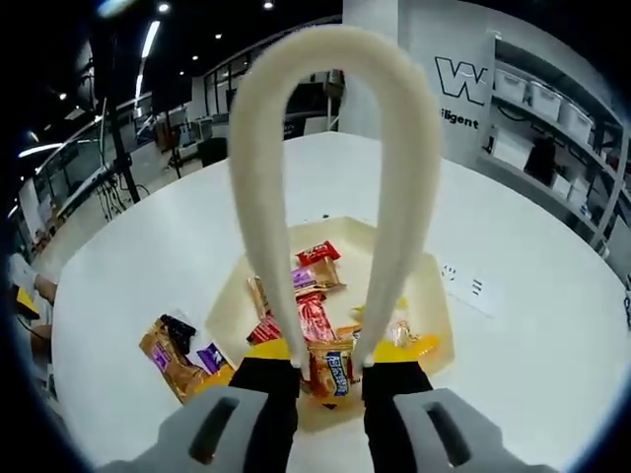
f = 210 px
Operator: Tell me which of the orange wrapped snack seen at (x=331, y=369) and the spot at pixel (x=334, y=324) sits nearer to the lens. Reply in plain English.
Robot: In the comparison between the orange wrapped snack seen at (x=331, y=369) and the spot at pixel (x=334, y=324), the closer to the camera is the orange wrapped snack seen at (x=331, y=369).
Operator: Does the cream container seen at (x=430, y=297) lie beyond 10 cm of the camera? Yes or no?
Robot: Yes
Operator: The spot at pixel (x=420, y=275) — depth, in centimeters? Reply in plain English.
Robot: The camera is separated from the spot at pixel (x=420, y=275) by 20.0 cm.
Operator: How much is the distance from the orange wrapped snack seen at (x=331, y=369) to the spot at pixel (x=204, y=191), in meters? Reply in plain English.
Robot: Between the orange wrapped snack seen at (x=331, y=369) and the spot at pixel (x=204, y=191), the distance is 0.446 m.
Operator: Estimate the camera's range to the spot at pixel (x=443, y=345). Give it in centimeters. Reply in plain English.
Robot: The estimated depth of the spot at pixel (x=443, y=345) from the camera is 12.9 cm.
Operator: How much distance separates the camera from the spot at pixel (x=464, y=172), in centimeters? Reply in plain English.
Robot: The spot at pixel (x=464, y=172) has a depth from the camera of 53.7 cm.
